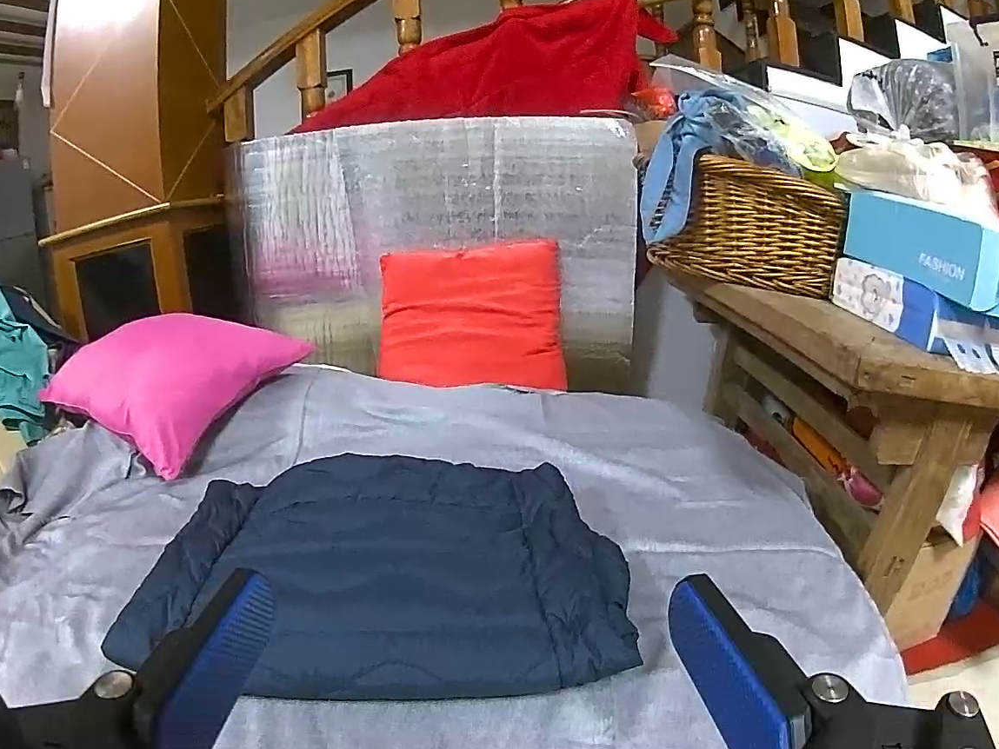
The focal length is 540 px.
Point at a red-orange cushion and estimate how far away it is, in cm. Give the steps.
Position in the image: (474, 315)
Edges: (382, 314), (559, 314)
Span in the image = 559 − 382 = 177 px
True span ≈ 39.0 cm
Distance from the camera = focal length × true span ÷ span in the image = 540 × 39.0 ÷ 177 = 119.0 cm
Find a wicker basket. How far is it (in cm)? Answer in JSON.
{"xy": [769, 228], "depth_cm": 71.9}
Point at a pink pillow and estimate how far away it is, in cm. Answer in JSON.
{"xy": [160, 378], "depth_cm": 74.7}
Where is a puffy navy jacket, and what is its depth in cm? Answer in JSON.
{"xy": [421, 578], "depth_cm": 46.2}
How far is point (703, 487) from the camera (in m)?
0.689
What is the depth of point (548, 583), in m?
0.453
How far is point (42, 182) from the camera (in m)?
3.305
